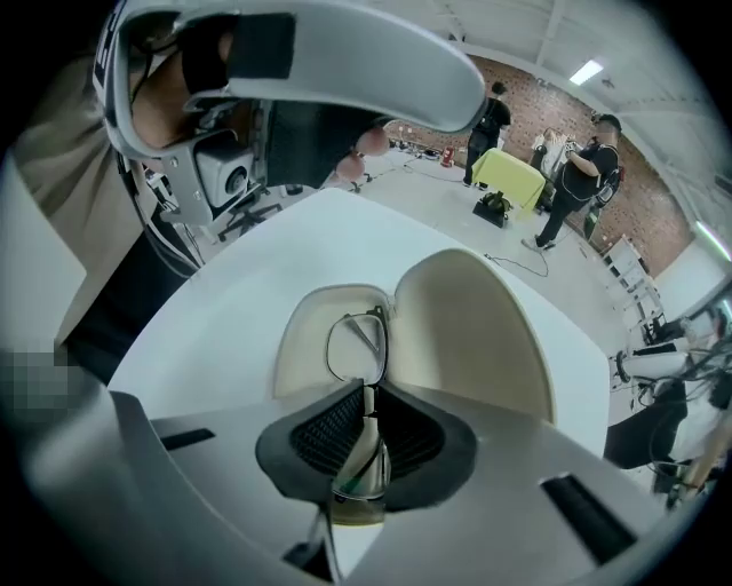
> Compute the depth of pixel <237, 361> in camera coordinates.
5.1 inches
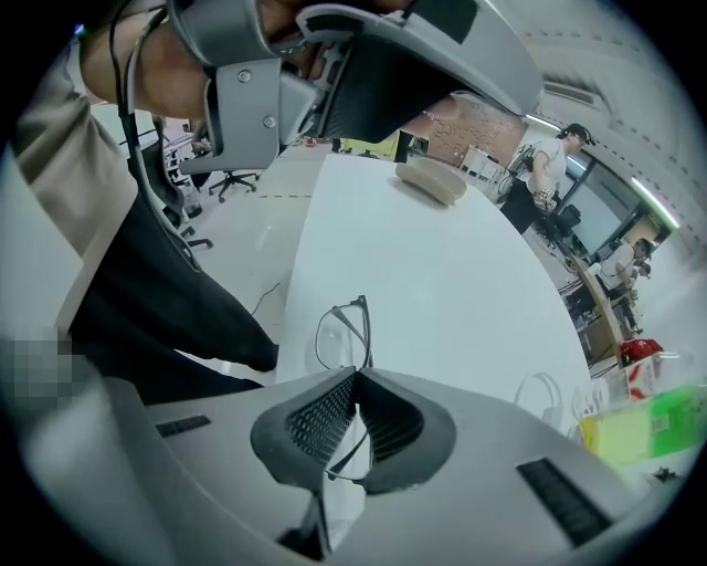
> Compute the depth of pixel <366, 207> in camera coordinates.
11.6 inches
